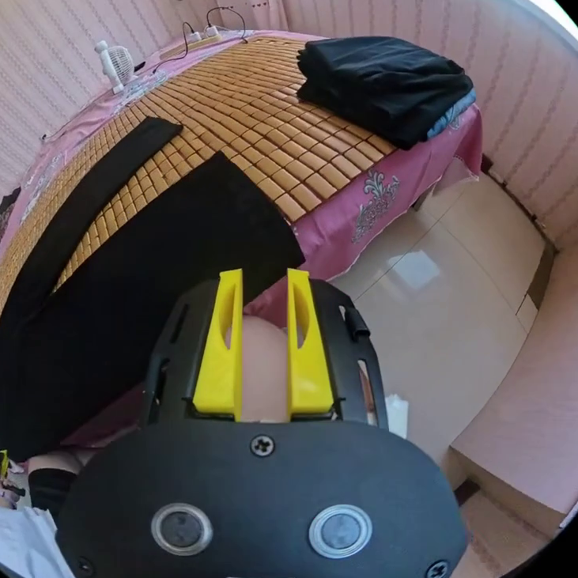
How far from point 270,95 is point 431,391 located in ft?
3.02

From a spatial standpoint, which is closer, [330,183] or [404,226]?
[330,183]

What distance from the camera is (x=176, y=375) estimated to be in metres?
0.06

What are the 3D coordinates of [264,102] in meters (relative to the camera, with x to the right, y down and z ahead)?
(-0.038, -0.356, 0.331)

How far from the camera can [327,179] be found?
0.862ft

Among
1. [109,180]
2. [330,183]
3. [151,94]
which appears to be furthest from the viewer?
[151,94]

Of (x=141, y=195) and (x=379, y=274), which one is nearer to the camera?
(x=141, y=195)

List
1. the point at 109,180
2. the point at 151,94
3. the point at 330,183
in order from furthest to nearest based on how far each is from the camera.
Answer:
the point at 151,94 > the point at 109,180 > the point at 330,183

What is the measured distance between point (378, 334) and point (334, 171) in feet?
1.89

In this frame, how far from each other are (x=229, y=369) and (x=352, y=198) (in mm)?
276

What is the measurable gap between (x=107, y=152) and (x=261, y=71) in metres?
0.46

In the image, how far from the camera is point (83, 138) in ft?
1.67

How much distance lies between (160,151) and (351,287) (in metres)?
0.68

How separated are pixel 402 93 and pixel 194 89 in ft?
1.75

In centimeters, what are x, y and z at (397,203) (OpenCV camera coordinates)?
(21.3, -15.9, 38.6)

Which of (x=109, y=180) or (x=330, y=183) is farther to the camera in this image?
(x=109, y=180)

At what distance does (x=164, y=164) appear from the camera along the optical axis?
0.33m

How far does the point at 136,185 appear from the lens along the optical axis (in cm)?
32.4

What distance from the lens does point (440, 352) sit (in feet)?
2.10

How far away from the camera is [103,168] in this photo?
1.185 ft

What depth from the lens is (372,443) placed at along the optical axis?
47mm

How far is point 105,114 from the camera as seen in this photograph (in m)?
0.53

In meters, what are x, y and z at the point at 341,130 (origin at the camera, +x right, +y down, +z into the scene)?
(0.086, -0.236, 0.282)
